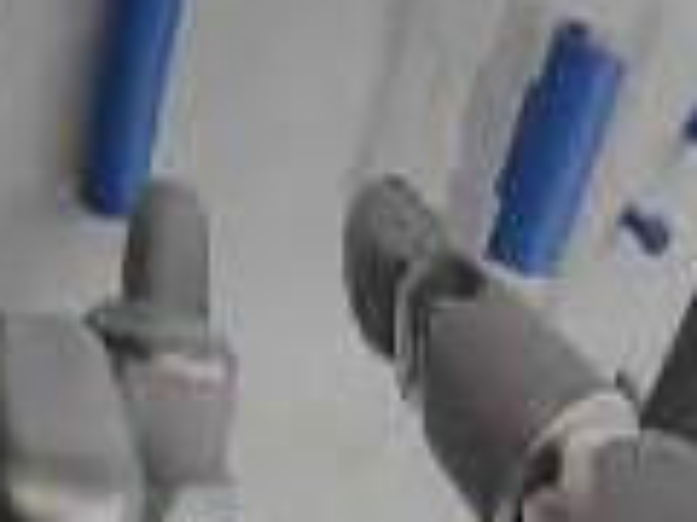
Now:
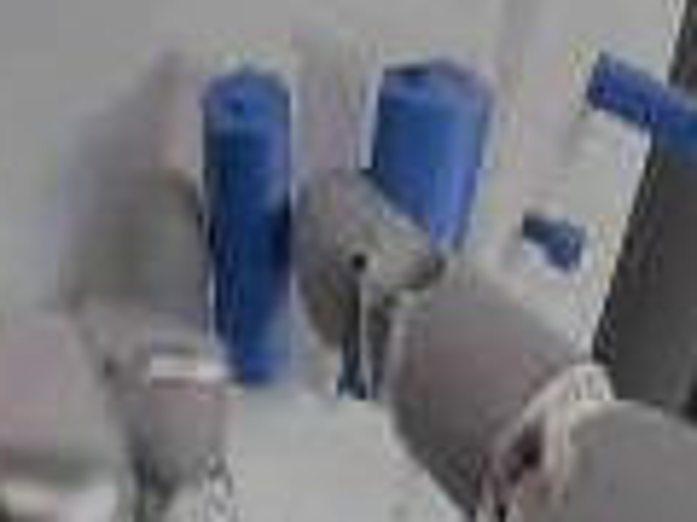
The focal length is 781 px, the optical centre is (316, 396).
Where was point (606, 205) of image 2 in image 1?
[686, 242]
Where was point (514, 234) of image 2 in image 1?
[612, 224]
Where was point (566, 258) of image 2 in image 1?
[658, 245]
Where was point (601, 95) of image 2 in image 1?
out of view
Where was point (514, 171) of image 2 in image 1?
[621, 162]
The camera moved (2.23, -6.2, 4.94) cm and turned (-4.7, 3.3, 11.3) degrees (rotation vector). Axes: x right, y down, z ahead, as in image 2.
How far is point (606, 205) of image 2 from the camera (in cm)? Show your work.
In image 1: (686, 242)
Lens distortion: too large to triangulate
Estimated depth ≈ 33.3 cm
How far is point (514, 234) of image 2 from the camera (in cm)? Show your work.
In image 1: (612, 224)
Lens distortion: too large to triangulate
Estimated depth ≈ 26.1 cm
